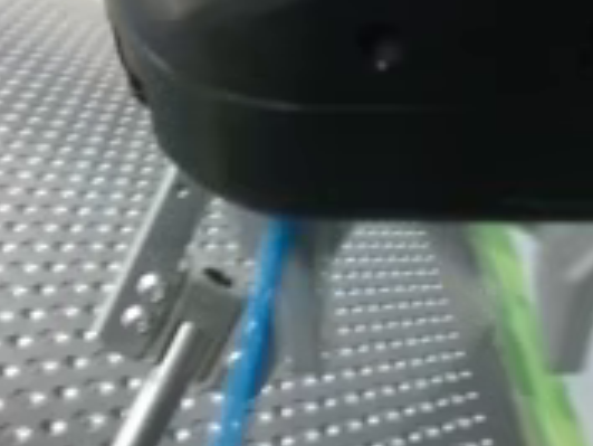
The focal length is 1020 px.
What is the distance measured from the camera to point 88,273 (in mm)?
420

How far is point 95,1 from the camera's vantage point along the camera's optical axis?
0.798 meters

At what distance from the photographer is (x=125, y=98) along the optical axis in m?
0.630

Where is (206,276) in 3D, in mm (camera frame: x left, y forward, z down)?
(16, 177, 9)

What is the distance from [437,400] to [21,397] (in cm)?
20.4

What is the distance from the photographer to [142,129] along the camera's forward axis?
597 millimetres

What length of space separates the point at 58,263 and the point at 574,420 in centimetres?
27.3

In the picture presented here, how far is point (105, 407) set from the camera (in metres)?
0.343

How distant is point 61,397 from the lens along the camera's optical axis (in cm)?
34.4

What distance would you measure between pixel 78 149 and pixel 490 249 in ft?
1.007

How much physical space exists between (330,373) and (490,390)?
0.105m

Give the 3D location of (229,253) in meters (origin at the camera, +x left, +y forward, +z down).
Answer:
(0.033, 0.499, 0.015)

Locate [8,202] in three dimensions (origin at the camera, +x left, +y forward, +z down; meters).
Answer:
(0.122, 0.443, -0.008)

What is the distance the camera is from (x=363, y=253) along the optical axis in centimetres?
58.6

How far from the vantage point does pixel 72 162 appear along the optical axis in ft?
1.675

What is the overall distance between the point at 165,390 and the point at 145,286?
0.021 meters

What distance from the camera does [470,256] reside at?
67.6 cm
